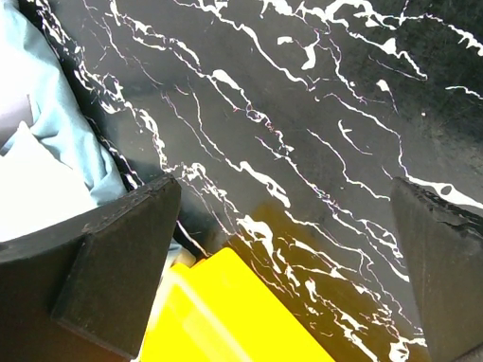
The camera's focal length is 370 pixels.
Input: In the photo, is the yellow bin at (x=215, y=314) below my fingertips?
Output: Yes.
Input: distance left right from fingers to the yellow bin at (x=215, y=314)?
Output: 6 cm left.
